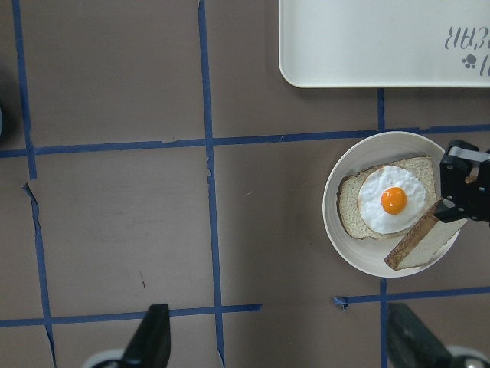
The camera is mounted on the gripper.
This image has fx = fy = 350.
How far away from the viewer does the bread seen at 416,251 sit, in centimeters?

41.7 centimeters.

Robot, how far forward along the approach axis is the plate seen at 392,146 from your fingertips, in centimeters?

33.8 centimeters.

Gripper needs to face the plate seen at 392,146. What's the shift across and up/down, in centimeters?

Right by 18.4 centimeters, up by 7.4 centimeters.

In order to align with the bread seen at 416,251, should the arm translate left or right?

Right.

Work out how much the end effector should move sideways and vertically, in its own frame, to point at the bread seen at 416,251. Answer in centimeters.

Right by 18.4 centimeters, down by 4.8 centimeters.

